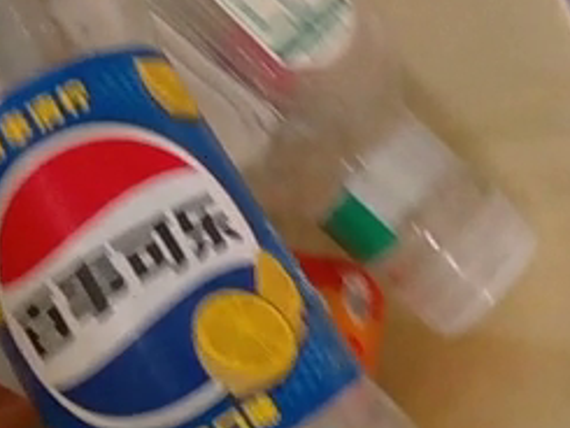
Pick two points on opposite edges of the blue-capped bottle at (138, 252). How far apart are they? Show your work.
True size ≈ 4.7 cm
Opposite edges: (5, 337), (243, 186)
Size in pixels = sqrt((243 - 5)^2 + (337 - 186)^2) = 282 px
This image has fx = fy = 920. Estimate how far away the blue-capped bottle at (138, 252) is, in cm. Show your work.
Depth = focal length * true size / size in pixels = 920 * 4.7 / 282 = 15.3 cm
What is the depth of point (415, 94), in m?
0.276
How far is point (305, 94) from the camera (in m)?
0.228
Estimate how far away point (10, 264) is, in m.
0.148
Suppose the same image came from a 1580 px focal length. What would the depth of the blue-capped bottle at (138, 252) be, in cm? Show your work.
Depth = focal length * true size / size in pixels = 1580 * 4.7 / 282 = 26.3 cm
